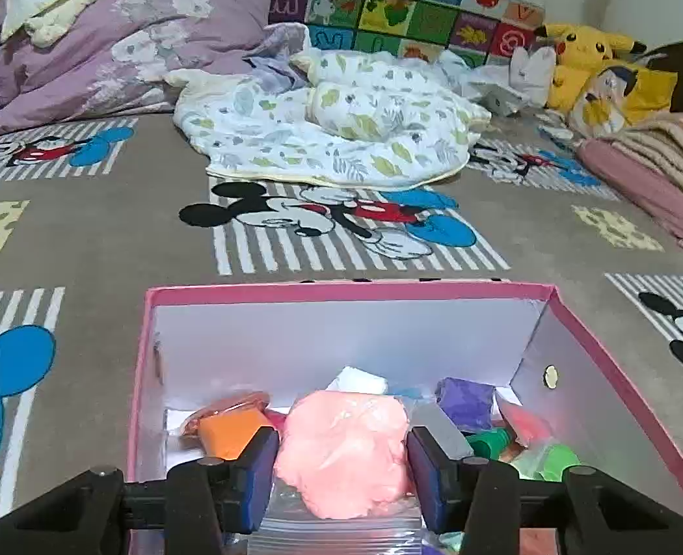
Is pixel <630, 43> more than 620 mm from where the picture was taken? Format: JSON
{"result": true}
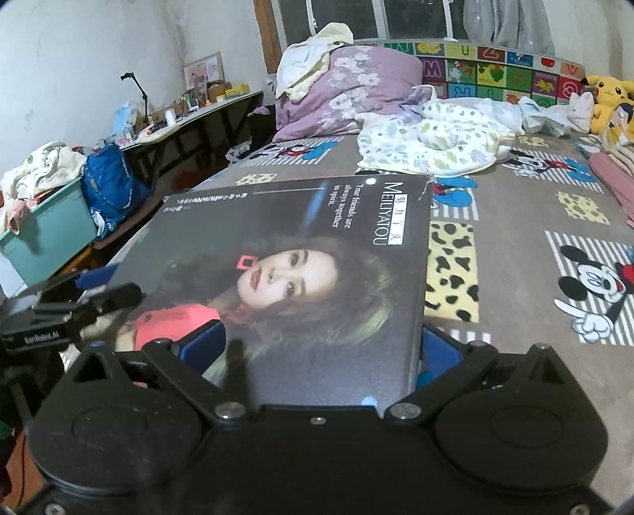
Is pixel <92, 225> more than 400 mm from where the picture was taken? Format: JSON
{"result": true}
